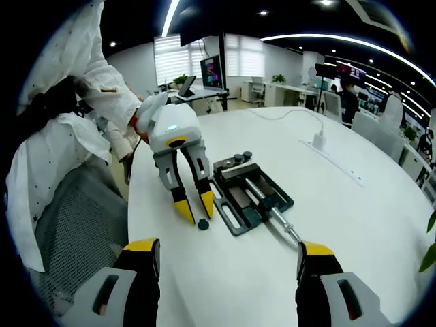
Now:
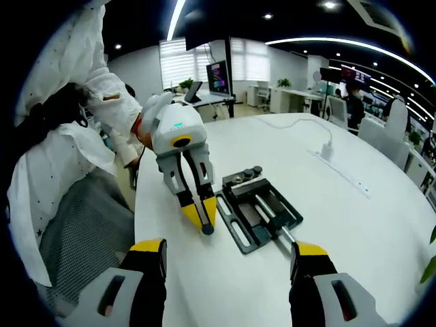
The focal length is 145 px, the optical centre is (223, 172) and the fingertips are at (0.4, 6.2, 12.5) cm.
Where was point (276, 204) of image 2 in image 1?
[266, 187]
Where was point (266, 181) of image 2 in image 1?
[256, 166]
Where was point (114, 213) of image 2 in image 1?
[109, 201]
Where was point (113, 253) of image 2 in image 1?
[107, 242]
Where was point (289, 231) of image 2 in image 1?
[280, 214]
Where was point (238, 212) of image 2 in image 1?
[229, 196]
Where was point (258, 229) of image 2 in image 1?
[248, 211]
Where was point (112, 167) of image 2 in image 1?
[108, 155]
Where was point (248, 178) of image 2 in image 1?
[239, 162]
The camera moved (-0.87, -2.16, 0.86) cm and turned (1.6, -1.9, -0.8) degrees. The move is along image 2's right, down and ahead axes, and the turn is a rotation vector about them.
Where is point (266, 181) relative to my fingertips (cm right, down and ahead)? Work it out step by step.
Match in image 1: (256, 166)
Lens distortion: too large to triangulate
Depth by eye ≈ 27.6 cm
Right of the camera = (x − centre x) × depth ÷ focal length = (266 − 223) × 27.6 ÷ 145 = 8.2 cm
Down from the camera = (y − centre y) × depth ÷ focal length = (181 − 172) × 27.6 ÷ 145 = 1.7 cm
From the fingertips = (right, down, depth) − fingertips = (8.2, 1.7, 27.6) − (0.4, 6.2, 12.5) = (7.8, -4.5, 15.1) cm
Between the fingers? no
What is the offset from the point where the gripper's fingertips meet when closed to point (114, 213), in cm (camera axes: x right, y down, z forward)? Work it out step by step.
Match in image 1: (109, 201)
Lens distortion: too large to triangulate
Depth by eye ≈ 23.1 cm
Right of the camera ≈ -22.9 cm
Down from the camera ≈ 8.7 cm
From the fingertips = (right, down, depth) − fingertips = (-22.9, 8.7, 23.1) − (0.4, 6.2, 12.5) = (-23.3, 2.5, 10.6) cm
Between the fingers? no
